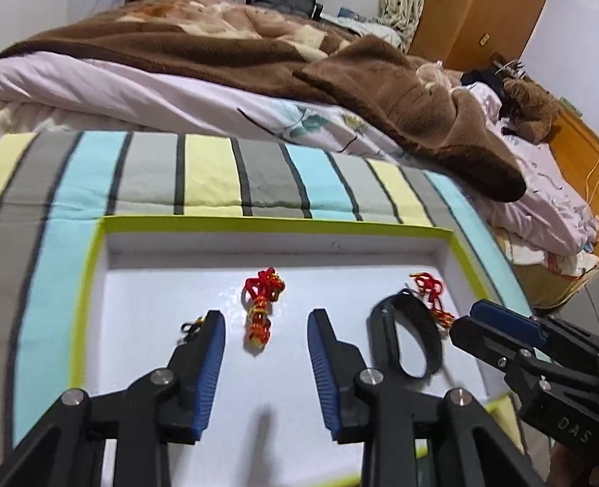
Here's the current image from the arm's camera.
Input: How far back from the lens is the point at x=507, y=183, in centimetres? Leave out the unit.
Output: 49.8
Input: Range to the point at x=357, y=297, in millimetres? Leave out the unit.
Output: 212
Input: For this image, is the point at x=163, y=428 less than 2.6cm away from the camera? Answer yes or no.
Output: No.
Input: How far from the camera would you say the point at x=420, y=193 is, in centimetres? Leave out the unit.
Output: 34.6
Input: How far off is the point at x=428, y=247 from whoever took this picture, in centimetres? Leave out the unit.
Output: 25.9
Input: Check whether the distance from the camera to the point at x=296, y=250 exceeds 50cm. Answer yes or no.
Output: No.
